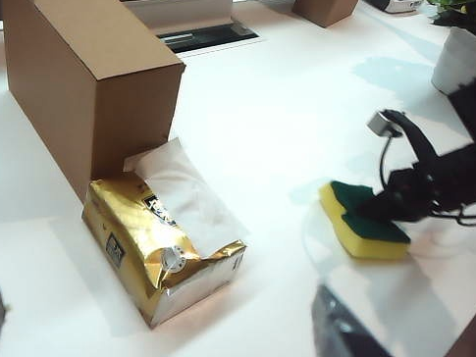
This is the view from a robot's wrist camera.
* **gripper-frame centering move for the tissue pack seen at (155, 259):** 0.030 m to the left, then 0.206 m down
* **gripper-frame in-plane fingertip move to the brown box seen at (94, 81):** 0.081 m to the left, then 0.070 m down
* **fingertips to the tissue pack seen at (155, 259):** 0.296 m
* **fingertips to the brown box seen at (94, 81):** 0.294 m
